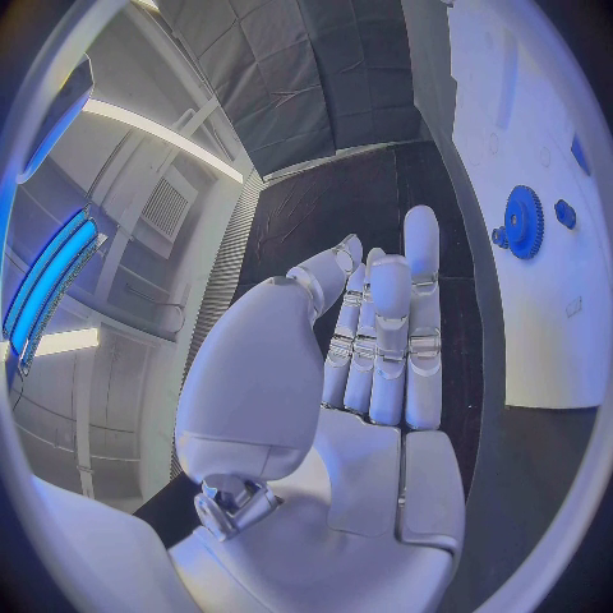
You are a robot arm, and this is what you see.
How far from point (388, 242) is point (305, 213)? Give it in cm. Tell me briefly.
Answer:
Around 52.1 cm, point to point.
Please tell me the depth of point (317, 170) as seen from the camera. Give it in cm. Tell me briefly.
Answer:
Estimated at 109.0 cm.
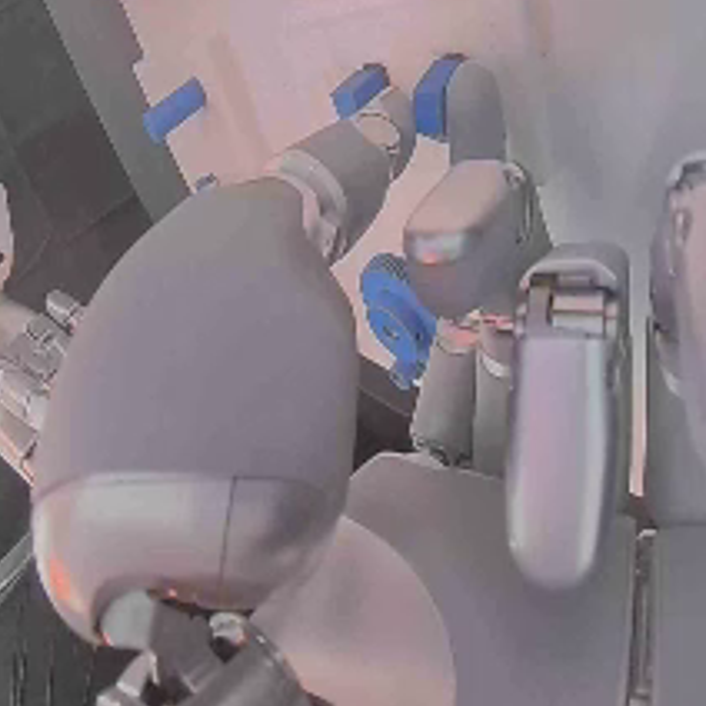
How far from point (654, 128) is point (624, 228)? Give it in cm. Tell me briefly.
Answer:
Around 3.1 cm, point to point.
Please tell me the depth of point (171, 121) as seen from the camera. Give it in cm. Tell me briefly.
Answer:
Estimated at 24.5 cm.
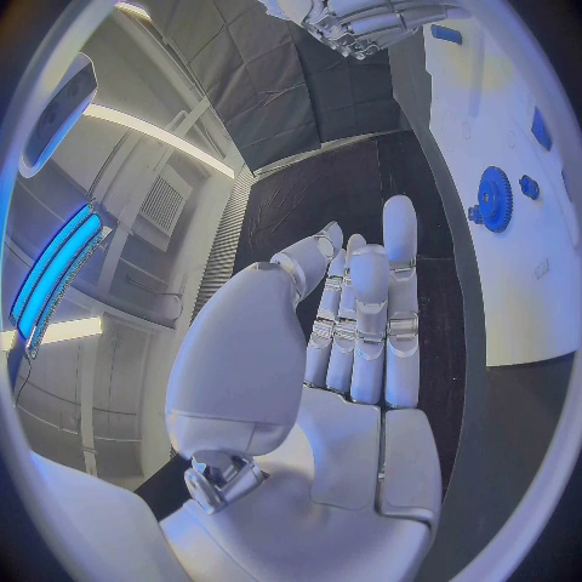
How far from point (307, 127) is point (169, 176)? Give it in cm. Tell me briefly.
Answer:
Around 151.2 cm, point to point.
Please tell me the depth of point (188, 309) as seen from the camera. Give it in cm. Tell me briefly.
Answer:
Estimated at 122.5 cm.
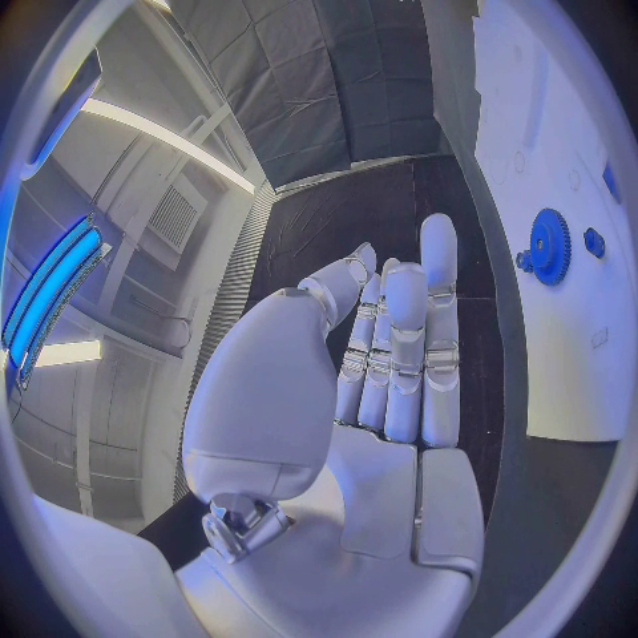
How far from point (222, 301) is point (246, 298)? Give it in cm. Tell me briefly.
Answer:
Around 26.6 cm, point to point.
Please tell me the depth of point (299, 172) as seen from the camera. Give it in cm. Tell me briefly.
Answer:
Estimated at 113.5 cm.
